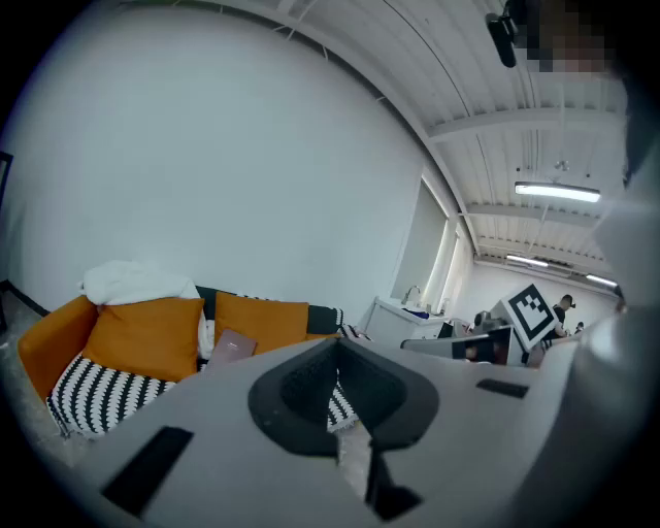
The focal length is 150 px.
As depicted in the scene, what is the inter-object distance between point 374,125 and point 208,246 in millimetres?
1661

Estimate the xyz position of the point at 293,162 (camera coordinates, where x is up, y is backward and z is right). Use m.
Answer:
(0.640, -0.874, -0.237)

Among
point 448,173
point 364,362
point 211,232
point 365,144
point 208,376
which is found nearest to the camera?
point 208,376

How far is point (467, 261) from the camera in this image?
3630 millimetres

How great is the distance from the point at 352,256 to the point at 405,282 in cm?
116.1

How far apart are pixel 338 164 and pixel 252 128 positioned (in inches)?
24.94

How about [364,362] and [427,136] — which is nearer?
[364,362]

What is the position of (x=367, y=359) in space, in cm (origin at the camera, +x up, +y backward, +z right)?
(-5.5, -7.9, 2.1)

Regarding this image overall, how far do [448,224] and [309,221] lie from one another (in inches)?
118.14

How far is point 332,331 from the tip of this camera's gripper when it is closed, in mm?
1125

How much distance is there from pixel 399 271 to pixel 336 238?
1120mm

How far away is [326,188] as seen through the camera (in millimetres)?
1027

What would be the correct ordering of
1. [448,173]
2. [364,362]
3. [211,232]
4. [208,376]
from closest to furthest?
1. [208,376]
2. [364,362]
3. [211,232]
4. [448,173]

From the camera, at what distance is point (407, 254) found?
6.225 ft

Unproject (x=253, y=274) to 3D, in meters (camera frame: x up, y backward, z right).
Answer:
(-0.071, -0.879, -0.467)

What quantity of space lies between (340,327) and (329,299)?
24.5cm

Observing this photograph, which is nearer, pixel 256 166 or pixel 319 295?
pixel 256 166

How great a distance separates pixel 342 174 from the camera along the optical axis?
1074mm

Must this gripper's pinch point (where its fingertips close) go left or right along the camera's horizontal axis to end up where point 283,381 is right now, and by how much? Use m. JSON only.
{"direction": "left", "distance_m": 0.029}

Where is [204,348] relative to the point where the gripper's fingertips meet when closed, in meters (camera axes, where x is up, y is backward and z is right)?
(-0.348, -0.449, -0.601)

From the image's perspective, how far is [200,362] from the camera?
1.682 ft

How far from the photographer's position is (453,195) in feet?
7.566

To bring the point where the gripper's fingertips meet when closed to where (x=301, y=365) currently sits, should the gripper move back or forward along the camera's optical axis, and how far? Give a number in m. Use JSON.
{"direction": "back", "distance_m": 0.038}

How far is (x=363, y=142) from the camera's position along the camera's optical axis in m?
1.115

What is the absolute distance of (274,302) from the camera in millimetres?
841

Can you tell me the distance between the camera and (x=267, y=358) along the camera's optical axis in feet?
0.253

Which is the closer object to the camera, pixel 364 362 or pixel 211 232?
pixel 364 362
